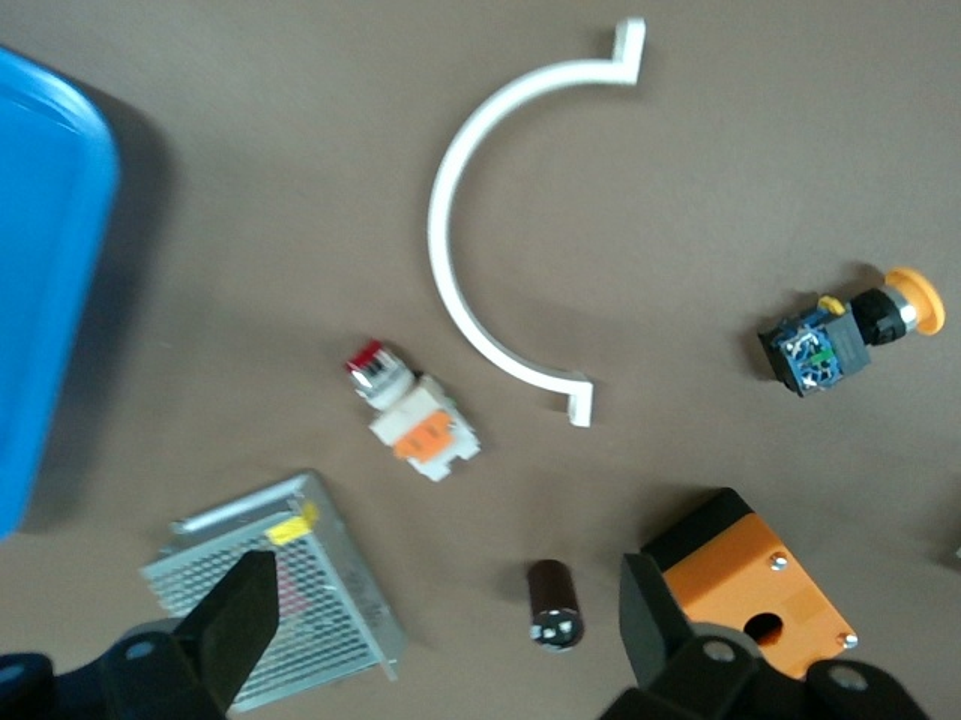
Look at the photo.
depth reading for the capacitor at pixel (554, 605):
12.7 inches.
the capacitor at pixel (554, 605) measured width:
1.0 inches.
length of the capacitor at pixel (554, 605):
2.0 inches.
